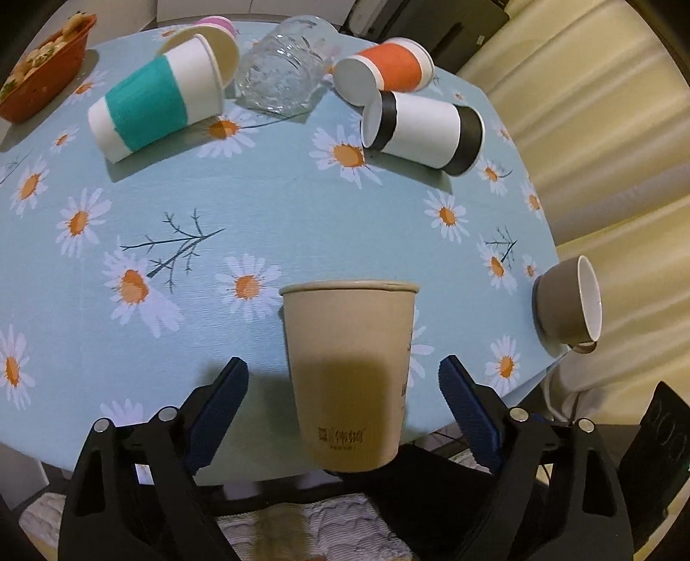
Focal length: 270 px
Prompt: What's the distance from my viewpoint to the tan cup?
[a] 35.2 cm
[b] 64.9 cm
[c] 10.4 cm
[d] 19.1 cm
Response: [c]

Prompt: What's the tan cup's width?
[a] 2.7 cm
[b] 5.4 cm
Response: [b]

